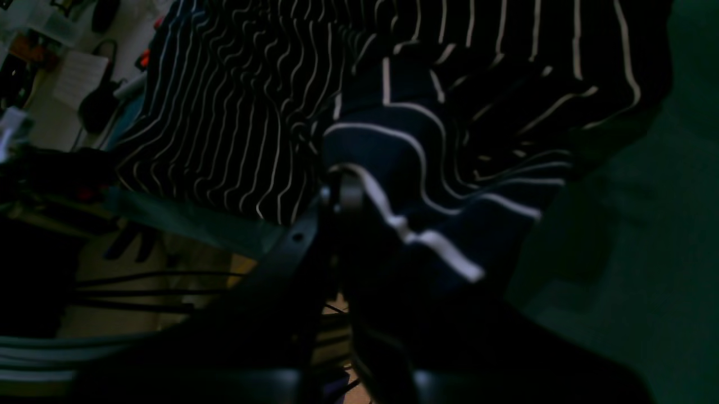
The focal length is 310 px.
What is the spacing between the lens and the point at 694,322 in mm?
168

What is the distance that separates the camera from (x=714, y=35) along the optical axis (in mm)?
197

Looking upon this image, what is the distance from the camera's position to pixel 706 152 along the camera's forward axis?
0.185m

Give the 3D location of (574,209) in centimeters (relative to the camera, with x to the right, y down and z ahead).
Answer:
(14.3, 0.4, 20.5)

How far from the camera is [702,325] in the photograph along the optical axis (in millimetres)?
167

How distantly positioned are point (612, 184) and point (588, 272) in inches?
2.37

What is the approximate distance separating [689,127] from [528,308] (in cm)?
15.3

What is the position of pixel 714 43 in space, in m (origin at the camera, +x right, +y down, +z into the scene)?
(0.233, -0.105, 0.196)

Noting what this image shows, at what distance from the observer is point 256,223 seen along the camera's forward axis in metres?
0.326

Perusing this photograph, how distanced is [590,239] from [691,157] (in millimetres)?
77

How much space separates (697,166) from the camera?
185 millimetres

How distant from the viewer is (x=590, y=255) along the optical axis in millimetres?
195

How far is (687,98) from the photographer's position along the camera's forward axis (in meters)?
0.195

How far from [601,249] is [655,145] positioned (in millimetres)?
77

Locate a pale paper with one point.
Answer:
[78, 76]
